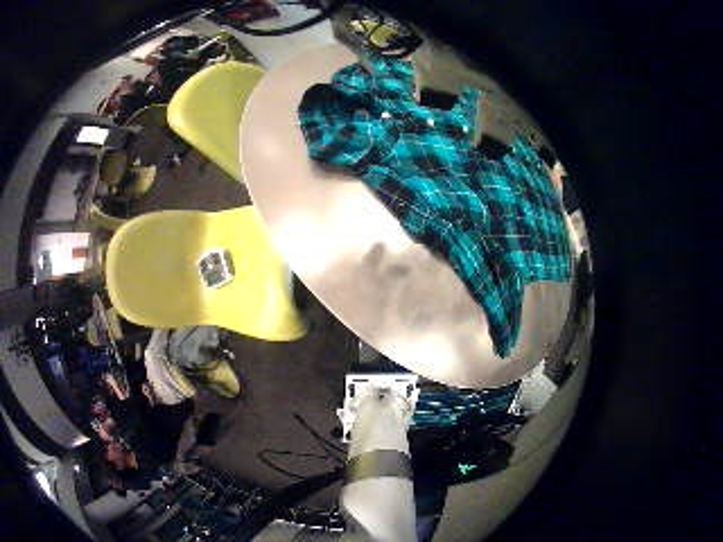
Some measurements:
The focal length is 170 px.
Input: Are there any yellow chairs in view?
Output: Yes, there are yellow chairs next to the table.
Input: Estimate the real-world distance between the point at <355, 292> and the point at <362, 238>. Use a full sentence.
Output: Taking depth into account, the point at <355, 292> and the point at <362, 238> are 2.6 in apart.
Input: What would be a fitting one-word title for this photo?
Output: Laundry
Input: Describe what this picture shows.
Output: A fisheye view looks down on a teal and black plaid shirt spread on a round table, with yellow chairs beside it and a cluttered room in the background.
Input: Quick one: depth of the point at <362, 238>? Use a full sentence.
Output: The point at <362, 238> lies at roughly 7.4 in from the camera.
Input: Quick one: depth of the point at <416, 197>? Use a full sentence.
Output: From the viewpoint of this photo, the point at <416, 197> is 5.7 in away.
